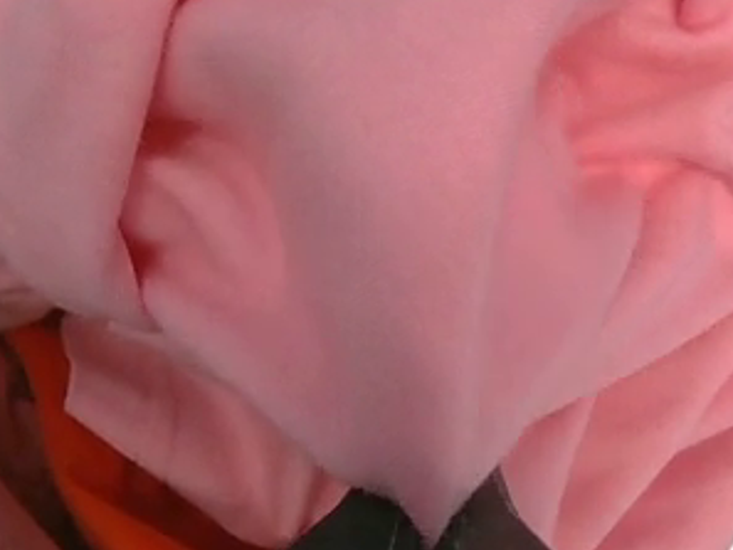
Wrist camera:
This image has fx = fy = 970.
In this image, the depth of the spot at pixel x=339, y=55 is roughly 120 mm.
The depth of the spot at pixel x=684, y=107 is 153 mm.
The spot at pixel x=220, y=262 sits 139 mm from the camera.
